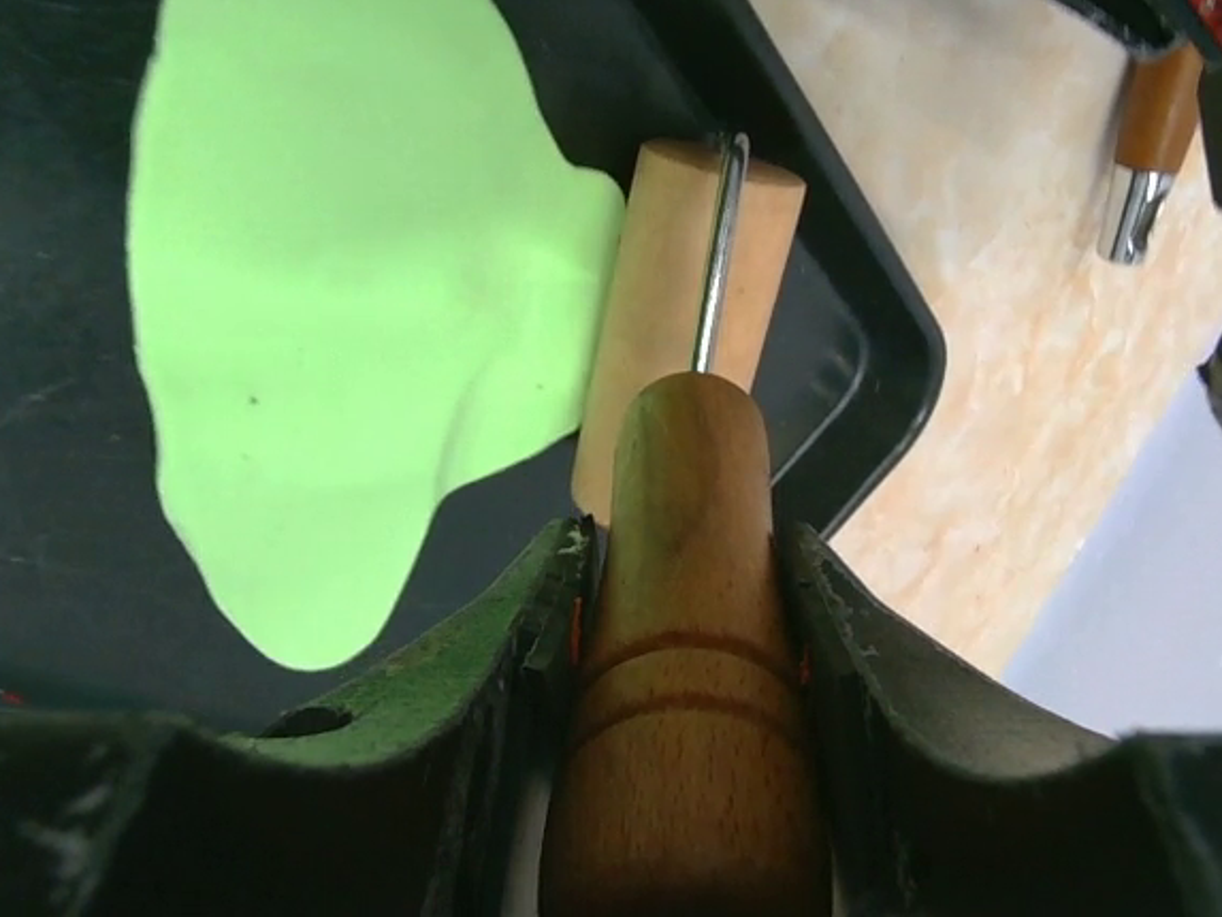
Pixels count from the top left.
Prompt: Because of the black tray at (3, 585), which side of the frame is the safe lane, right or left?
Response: Right

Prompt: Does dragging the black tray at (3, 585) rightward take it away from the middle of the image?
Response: No

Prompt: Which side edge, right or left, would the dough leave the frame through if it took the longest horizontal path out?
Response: Right

